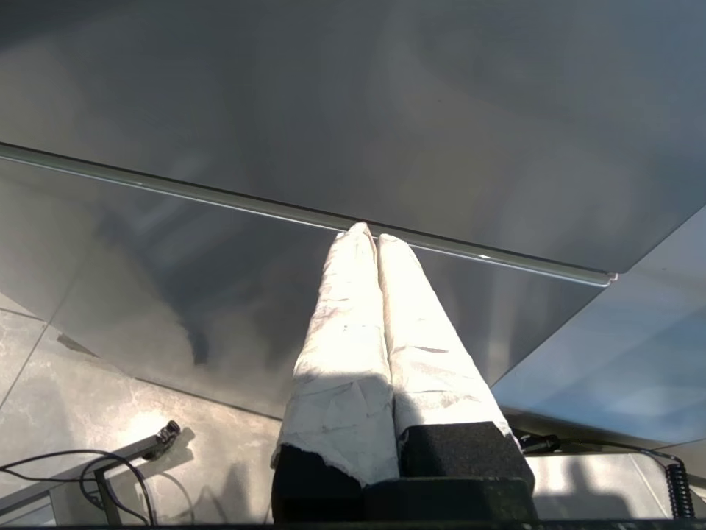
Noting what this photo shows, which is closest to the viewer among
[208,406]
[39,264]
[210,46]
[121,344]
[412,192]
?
[210,46]

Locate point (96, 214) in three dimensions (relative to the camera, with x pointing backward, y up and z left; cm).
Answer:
(-29.6, 3.2, 16.4)

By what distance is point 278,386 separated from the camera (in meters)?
0.636

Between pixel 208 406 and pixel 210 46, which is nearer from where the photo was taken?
pixel 210 46

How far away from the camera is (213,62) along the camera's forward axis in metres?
0.176

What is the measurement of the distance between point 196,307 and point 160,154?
8.53 inches

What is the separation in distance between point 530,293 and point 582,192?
0.278 feet

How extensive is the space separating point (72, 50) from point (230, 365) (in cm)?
46.9

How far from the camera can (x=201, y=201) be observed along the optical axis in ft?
0.826

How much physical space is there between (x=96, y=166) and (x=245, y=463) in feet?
2.487

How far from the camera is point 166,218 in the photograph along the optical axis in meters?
0.280

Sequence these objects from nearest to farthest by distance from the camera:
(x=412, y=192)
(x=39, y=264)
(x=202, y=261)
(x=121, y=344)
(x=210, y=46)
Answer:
(x=210, y=46) → (x=412, y=192) → (x=202, y=261) → (x=39, y=264) → (x=121, y=344)

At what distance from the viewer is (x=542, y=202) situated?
205 millimetres

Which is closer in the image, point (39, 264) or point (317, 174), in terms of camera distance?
point (317, 174)

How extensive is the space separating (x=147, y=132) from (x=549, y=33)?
0.172 m

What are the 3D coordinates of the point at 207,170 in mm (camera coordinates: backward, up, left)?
(-234, 47, 72)

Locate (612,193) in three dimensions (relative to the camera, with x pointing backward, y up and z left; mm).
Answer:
(-193, 28, -102)

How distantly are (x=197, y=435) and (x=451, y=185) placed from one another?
849 millimetres

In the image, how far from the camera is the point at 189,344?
55.8 centimetres

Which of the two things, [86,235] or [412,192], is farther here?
[86,235]

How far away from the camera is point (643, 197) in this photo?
191 mm

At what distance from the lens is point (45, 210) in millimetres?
310

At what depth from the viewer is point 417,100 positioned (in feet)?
0.568
